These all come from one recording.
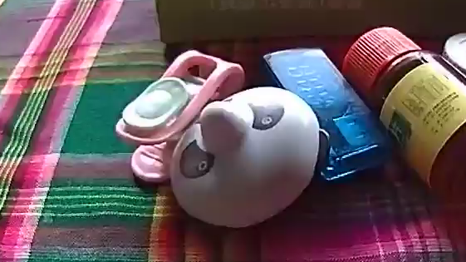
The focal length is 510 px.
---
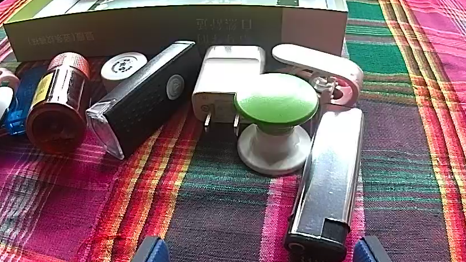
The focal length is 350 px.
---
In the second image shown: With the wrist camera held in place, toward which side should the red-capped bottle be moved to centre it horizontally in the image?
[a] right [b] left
a
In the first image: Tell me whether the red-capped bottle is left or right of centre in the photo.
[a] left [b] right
b
